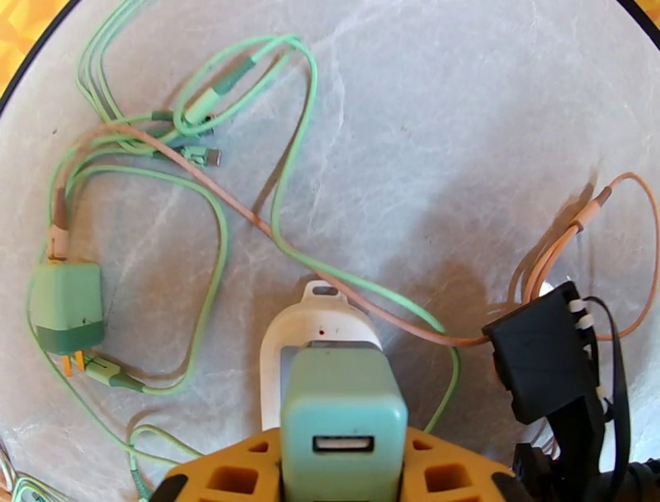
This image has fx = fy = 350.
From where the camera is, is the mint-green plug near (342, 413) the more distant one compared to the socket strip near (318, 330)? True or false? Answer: False.
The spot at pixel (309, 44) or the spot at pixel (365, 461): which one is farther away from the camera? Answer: The spot at pixel (309, 44).
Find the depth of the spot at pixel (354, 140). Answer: 6.4 inches.
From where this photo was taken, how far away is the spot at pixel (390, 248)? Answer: 6.4 inches.
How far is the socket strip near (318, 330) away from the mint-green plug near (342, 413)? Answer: 3.1 inches.
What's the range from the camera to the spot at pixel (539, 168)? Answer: 6.4 inches.
